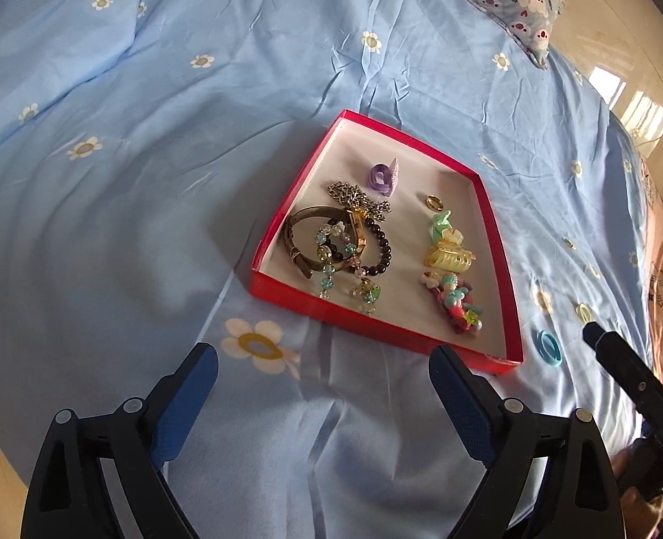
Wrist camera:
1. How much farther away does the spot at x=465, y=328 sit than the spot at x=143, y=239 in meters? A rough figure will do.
0.04 meters
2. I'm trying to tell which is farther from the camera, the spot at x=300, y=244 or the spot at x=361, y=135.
The spot at x=361, y=135
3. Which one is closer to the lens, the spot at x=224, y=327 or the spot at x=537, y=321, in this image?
The spot at x=224, y=327
